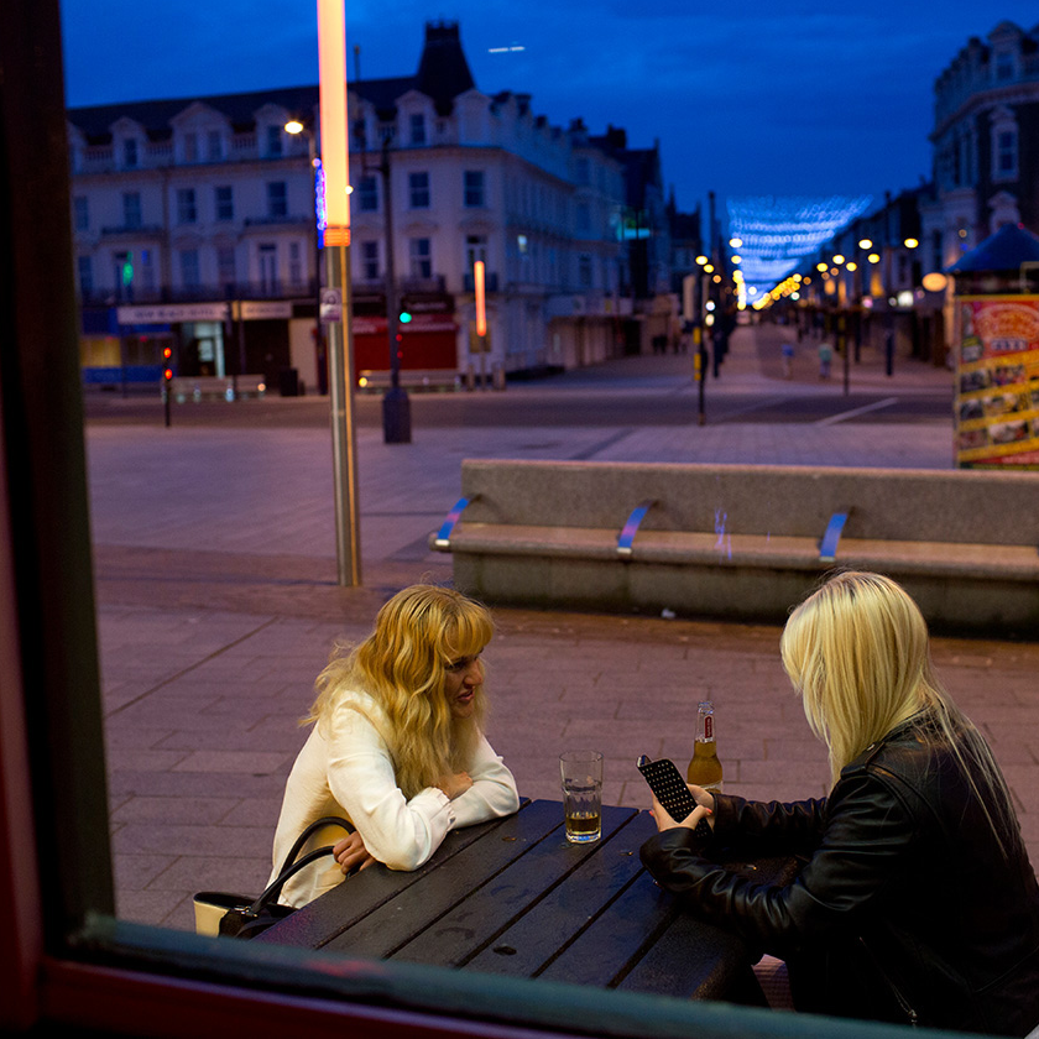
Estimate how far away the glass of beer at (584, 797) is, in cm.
311.1
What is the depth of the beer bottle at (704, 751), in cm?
363.9
